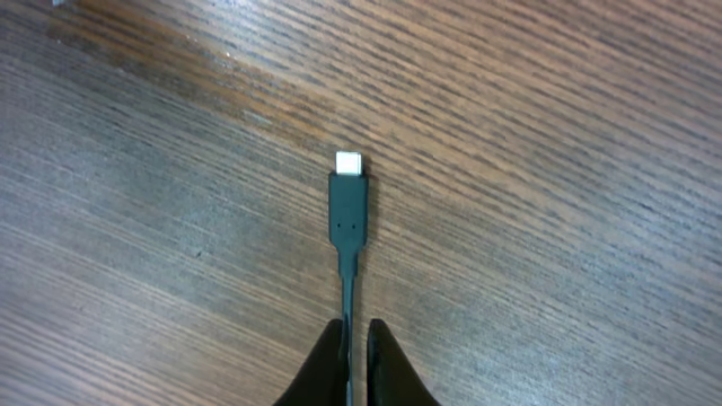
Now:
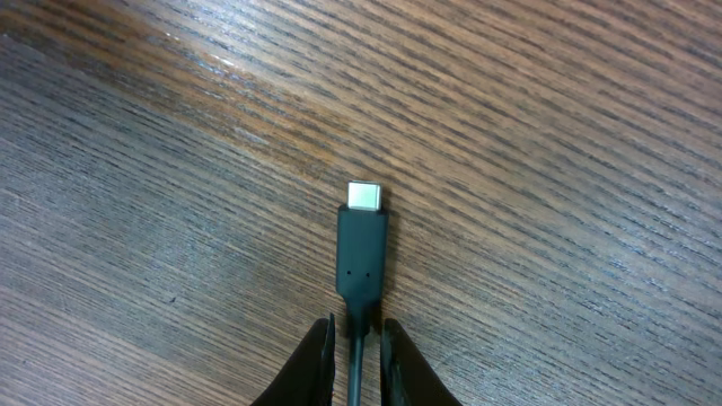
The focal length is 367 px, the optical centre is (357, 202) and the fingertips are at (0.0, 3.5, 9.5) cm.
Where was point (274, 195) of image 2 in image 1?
[278, 165]
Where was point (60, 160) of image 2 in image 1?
[105, 142]
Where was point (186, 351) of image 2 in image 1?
[211, 296]
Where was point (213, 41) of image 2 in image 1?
[225, 41]
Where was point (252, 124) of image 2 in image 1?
[257, 108]
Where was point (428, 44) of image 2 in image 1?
[394, 39]
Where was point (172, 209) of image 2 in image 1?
[196, 179]
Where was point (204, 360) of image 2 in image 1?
[226, 303]
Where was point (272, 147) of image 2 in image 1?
[274, 126]
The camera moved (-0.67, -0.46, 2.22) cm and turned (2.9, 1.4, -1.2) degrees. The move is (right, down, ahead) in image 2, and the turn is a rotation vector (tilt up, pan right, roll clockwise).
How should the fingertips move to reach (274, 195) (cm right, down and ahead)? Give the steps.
Same point in image 1: (278, 165)
Lens distortion: small
Without the rotation = (278, 165) rotated by (-2.9, -1.4, 1.2) degrees = (269, 182)
Shift in y = 182 - 195 = -13 px
Pixels from centre = 182 - 202 = -20 px
Depth = (focal length · move down - pixels from centre · move ahead) / shift = (367 · (-0.46) - (-20) · 2.22) / (-13) = (-168.82 - (-44.4)) / (-13) = -124.42 / (-13) = 9.6 cm
Right of the camera = (x - centre x) · depth / focal length = (274 - 357) · 9.6 / 367 = -2.2 cm
Down from the camera = (y - centre y) · depth / focal length = (195 - 202) · 9.6 / 367 = -0.2 cm
Offset = (right, down, depth) - fingertips = (-2.2, -0.2, 9.6) - (0.0, 3.5, 9.5) = (-2.2, -3.7, 0.1) cm
Between the fingers? no
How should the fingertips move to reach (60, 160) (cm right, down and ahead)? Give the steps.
Same point in image 1: (105, 142)
Lens distortion: small
Without the rotation = (105, 142) rotated by (-2.9, -1.4, 1.2) degrees = (95, 155)
Shift in x = 95 - 60 = 35 px
Pixels from centre = 95 - 357 = -262 px
Depth = (focal length · move right - pixels from centre · move ahead) / shift = (367 · (-0.67) - (-262) · 2.22) / 35 = (-245.89 - (-581.64)) / 35 = 335.75 / 35 = 9.6 cm
Right of the camera = (x - centre x) · depth / focal length = (60 - 357) · 9.6 / 367 = -7.8 cm
Down from the camera = (y - centre y) · depth / focal length = (160 - 202) · 9.6 / 367 = -1.1 cm
Offset = (right, down, depth) - fingertips = (-7.8, -1.1, 9.6) - (0.0, 3.5, 9.5) = (-7.8, -4.6, 0.1) cm
Between the fingers? no
